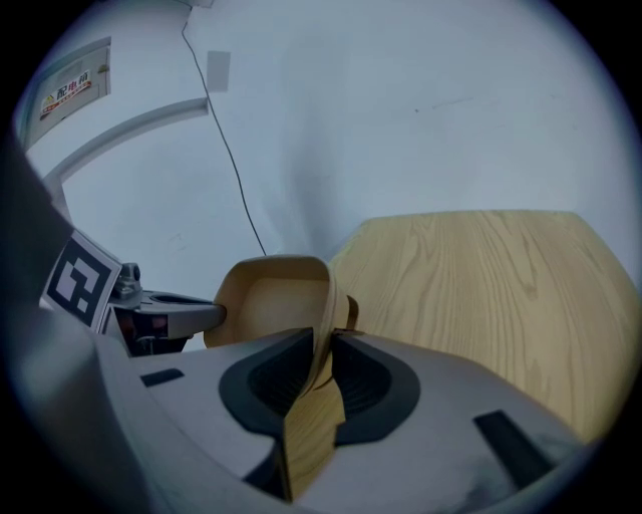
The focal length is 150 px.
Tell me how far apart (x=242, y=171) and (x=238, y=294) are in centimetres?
63.4

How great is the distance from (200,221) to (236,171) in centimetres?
26.6

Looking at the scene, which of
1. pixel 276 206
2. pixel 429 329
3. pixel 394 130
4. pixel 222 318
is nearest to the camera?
pixel 429 329

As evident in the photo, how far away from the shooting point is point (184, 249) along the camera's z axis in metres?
0.445

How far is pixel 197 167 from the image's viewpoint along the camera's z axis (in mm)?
442

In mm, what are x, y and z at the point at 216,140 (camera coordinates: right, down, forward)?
(-449, -488, 470)

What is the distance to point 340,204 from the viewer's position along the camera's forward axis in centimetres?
47.8

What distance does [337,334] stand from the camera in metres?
0.097

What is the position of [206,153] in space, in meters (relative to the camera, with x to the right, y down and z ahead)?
(-0.471, -0.415, 0.455)

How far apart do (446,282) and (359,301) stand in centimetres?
12.8

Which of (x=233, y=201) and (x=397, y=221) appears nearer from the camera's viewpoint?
(x=397, y=221)

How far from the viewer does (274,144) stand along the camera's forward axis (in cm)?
46.9

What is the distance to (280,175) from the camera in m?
0.544

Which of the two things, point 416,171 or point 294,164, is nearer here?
point 416,171

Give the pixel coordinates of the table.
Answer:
(483, 281)

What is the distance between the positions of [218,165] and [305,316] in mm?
698

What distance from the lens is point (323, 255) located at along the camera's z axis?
2.220ft

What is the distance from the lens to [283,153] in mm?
474
